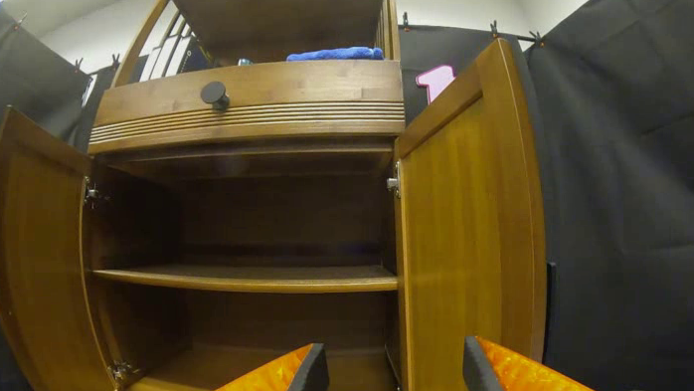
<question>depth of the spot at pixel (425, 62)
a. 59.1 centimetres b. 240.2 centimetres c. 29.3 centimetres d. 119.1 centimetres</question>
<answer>d.</answer>
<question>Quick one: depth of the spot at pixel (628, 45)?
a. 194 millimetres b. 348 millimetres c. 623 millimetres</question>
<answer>c.</answer>
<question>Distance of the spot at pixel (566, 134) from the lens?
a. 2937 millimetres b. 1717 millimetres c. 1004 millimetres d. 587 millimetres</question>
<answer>c.</answer>
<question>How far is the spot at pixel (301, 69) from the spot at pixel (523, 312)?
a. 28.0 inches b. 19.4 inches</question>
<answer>b.</answer>
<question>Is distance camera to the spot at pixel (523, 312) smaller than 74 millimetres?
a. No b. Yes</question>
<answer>a.</answer>
